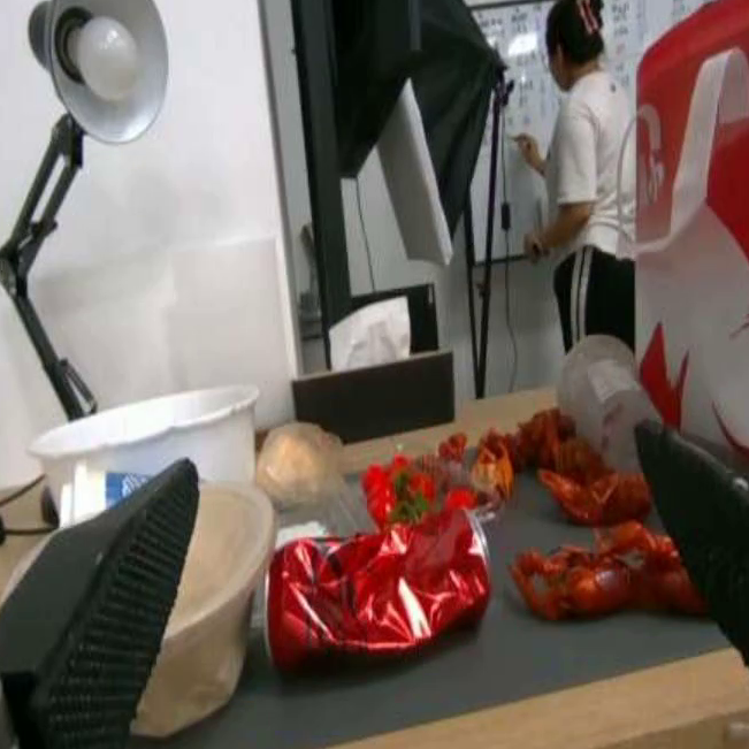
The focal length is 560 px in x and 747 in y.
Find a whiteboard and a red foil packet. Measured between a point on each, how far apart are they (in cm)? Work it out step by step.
Whiteboard: pixel (522, 47), depth ~ 250.0 cm
Red foil packet: pixel (373, 594), depth ~ 32.5 cm
Offset in the image plane ~ 149.2 cm
Depth offset = 250.0 - 32.5 = 217.5 cm
Straight-line distance = sqrt(offset in the image plane**2 + depth offset**2) = sqrt(149.2**2 + 217.5**2) = 263.8 cm
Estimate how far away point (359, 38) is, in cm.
97.4
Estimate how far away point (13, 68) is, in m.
0.764
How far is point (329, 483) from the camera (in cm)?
53.7
